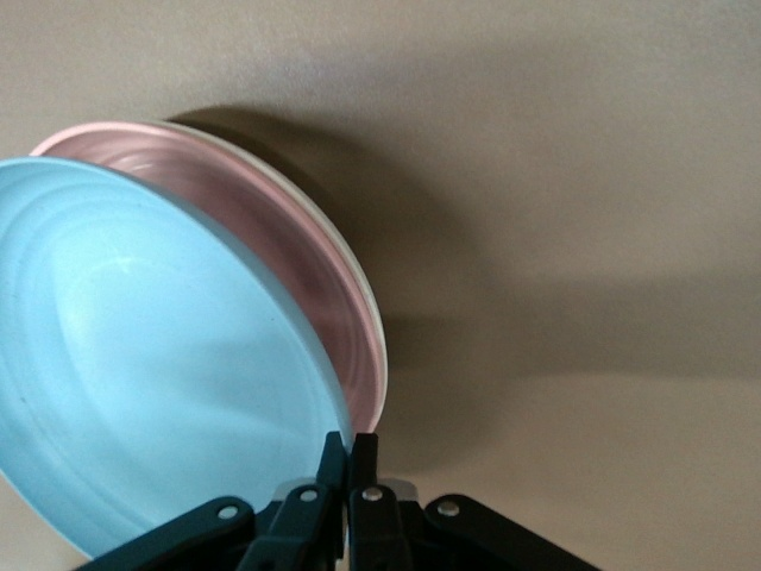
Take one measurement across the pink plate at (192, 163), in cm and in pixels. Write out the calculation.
True size ≈ 14.2 cm
Edge pixels: (108, 123), (386, 360)
Size in pixels = √((386 − 108)² + (360 − 123)²) = 365 px
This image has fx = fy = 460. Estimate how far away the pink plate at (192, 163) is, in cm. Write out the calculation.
Depth = focal length × true size / size in pixels = 460 × 14.2 / 365 = 17.9 cm
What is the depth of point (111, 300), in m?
0.184
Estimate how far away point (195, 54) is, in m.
0.178
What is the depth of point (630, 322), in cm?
17.8
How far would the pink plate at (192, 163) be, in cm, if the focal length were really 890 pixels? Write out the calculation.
Depth = focal length × true size / size in pixels = 890 × 14.2 / 365 = 34.6 cm
